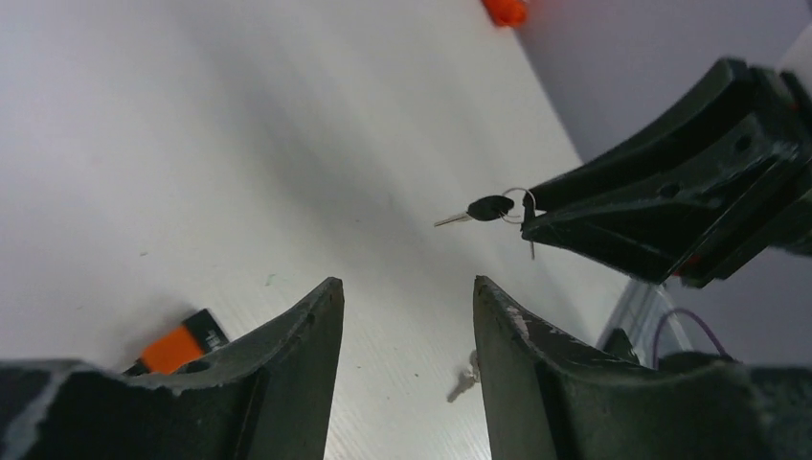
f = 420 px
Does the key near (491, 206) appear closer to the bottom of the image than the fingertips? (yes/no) No.
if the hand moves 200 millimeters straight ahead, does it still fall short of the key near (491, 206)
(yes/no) No.
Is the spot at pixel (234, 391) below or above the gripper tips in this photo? Below.
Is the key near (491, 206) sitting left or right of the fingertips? Right.
